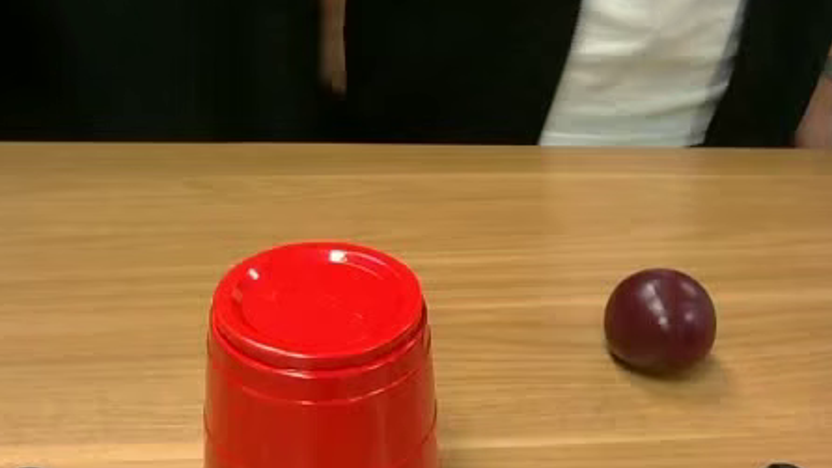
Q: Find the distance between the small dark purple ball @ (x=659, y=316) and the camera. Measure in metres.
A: Approximately 0.344 metres.
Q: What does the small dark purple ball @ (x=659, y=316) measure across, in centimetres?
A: Something like 5.1 centimetres.
